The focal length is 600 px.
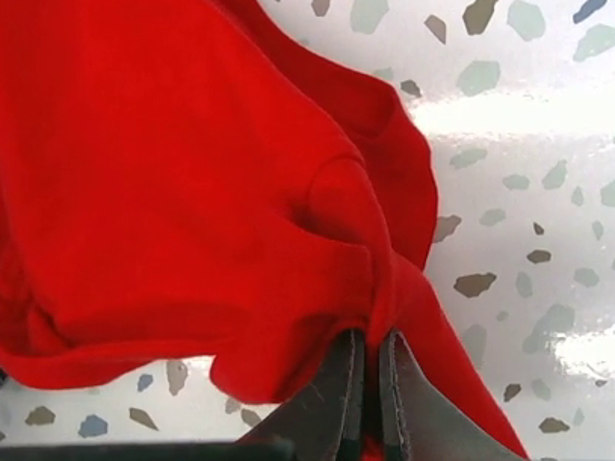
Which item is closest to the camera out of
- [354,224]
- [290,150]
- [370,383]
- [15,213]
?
[370,383]

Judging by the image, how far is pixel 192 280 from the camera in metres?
0.239

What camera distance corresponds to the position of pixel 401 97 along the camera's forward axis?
0.270 meters

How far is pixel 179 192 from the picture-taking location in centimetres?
23.3

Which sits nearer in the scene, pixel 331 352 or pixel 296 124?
pixel 331 352

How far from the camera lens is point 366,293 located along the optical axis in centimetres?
14.1

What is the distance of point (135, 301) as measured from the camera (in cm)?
24.9

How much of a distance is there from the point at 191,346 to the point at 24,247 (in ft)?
0.260

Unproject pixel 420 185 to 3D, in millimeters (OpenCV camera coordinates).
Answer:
(50, -20, 261)

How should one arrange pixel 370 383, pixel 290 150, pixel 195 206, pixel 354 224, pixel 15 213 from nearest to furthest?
pixel 370 383 → pixel 354 224 → pixel 290 150 → pixel 195 206 → pixel 15 213

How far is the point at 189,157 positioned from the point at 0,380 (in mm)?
161

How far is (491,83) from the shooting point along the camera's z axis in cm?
25.9

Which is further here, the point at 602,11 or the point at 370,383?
the point at 602,11

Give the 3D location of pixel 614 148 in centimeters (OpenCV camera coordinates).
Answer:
(13.2, -3.6, 24.6)

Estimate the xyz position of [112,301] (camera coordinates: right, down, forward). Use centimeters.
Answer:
(-7.9, 2.9, 25.2)

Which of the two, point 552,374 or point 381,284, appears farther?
point 552,374

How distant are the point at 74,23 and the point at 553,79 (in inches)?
7.60

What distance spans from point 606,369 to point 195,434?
0.676ft

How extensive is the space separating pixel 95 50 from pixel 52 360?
135mm

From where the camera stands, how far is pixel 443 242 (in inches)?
10.59

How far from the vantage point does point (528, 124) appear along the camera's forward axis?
0.255 meters

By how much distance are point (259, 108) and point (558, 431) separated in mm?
195

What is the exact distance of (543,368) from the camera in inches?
10.19
